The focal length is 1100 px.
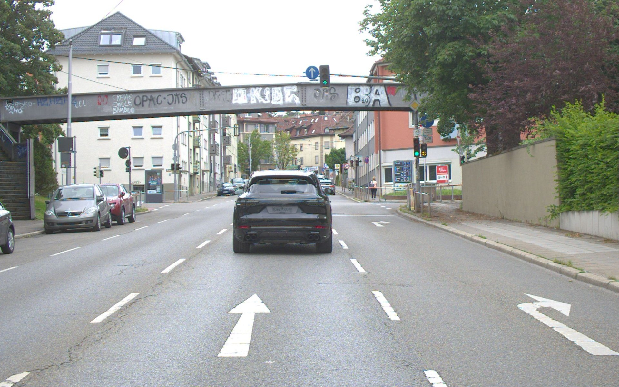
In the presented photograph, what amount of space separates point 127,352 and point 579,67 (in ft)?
77.3

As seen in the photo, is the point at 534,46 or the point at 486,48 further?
the point at 486,48

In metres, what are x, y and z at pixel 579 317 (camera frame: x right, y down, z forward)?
(2.97, 1.39, 12.08)

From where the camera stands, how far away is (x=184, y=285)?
15822 mm

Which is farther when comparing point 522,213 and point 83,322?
point 522,213

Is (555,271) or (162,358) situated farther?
(555,271)

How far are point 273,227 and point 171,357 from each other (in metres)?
11.3

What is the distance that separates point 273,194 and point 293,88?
33853mm

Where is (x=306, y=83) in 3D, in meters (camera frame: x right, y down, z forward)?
(-0.04, -5.19, 54.27)

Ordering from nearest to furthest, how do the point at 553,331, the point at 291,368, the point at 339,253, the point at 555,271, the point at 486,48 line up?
the point at 291,368 < the point at 553,331 < the point at 555,271 < the point at 339,253 < the point at 486,48

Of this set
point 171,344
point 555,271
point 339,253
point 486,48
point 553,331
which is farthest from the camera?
point 486,48

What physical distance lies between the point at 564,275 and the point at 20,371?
10628 mm

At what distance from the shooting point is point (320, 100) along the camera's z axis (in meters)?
54.2

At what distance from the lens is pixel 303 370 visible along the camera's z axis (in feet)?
29.2

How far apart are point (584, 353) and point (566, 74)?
2173 cm

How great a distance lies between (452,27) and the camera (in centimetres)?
3573

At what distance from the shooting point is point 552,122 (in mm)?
27874

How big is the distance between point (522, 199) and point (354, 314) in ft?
69.5

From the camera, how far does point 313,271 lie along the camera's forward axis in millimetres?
17915

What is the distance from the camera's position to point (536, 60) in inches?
1220

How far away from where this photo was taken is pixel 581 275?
16636 mm

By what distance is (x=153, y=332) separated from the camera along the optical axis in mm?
11045

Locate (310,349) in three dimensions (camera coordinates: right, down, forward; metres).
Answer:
(0.03, 1.41, 9.81)
